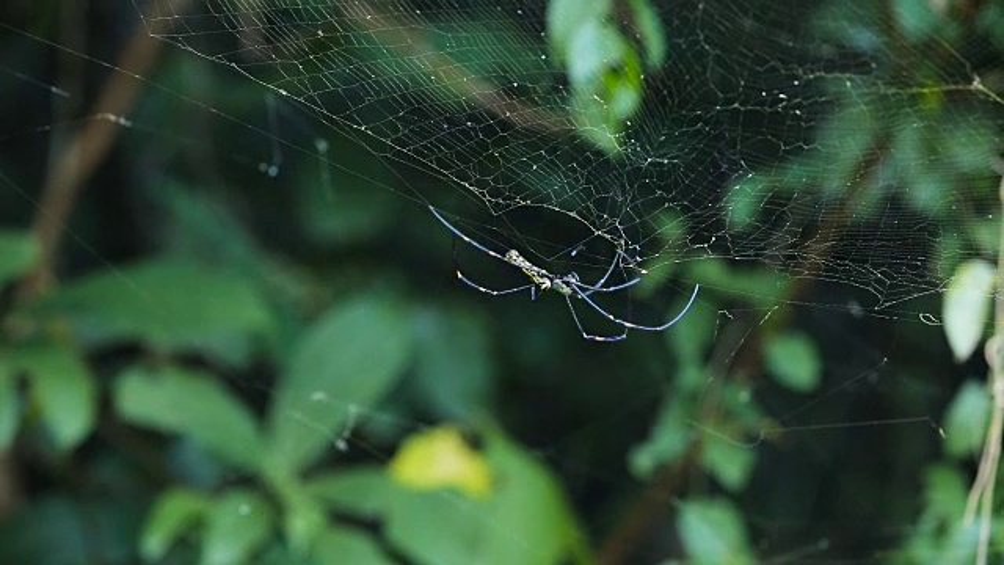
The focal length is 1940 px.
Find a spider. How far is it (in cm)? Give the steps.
Pixel: (563, 287)
Opposite edges: (429, 209), (670, 325)
Span in pixels = √((670 - 429)² + (325 - 209)²) = 267 px
Real span ≈ 13.2 cm
Distance = focal length · real span / span in pixels = 1940 · 13.2 / 267 = 95.9 cm
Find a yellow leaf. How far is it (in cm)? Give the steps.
Pixel: (441, 463)
Opposite edges: (396, 454), (490, 474)
Span in pixels = √((490 - 396)² + (474 - 454)²) = 96 px
Real span ≈ 5.7 cm
Distance = focal length · real span / span in pixels = 1940 · 5.7 / 96 = 115.2 cm
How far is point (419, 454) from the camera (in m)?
1.149
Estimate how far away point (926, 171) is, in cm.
90.6
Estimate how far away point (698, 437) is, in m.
1.086
